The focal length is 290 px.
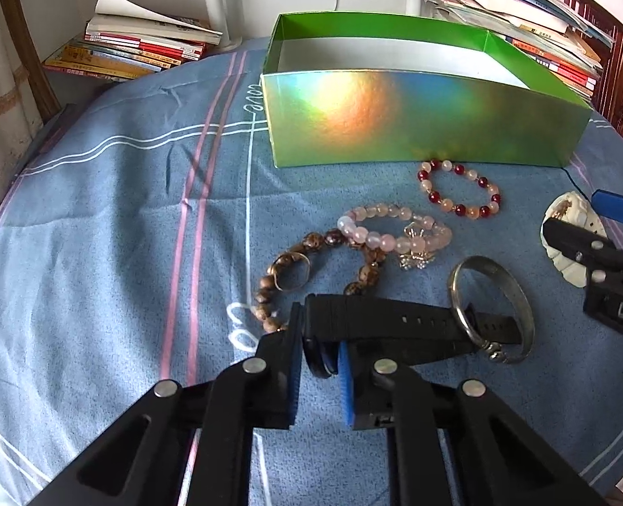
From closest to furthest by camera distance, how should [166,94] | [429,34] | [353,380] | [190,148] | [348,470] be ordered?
[353,380] → [348,470] → [190,148] → [429,34] → [166,94]

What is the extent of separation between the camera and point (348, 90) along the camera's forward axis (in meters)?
0.146

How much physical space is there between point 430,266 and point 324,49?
11.18 inches

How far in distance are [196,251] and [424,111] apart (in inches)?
6.57

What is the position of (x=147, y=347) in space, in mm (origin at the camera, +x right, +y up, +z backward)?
(-87, -51, -130)

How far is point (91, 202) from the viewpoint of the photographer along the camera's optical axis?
195 mm

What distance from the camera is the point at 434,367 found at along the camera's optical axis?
0.396ft

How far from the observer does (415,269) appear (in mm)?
150

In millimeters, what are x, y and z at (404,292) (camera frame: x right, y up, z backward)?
(48, -21, -143)

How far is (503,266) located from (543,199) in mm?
90

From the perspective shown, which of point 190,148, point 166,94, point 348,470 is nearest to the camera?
point 348,470

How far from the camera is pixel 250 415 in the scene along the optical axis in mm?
64

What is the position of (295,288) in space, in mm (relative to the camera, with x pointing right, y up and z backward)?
(-8, -18, -148)

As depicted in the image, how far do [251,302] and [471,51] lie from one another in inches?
15.62

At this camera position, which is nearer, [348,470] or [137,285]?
[348,470]

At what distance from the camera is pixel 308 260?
0.156 metres

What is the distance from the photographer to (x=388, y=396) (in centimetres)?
6.9

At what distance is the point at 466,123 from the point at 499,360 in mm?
152

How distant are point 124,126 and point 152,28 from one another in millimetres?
171

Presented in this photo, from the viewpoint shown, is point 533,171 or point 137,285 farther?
point 533,171

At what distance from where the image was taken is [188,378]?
122 mm

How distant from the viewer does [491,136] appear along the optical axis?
170mm

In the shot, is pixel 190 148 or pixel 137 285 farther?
pixel 190 148
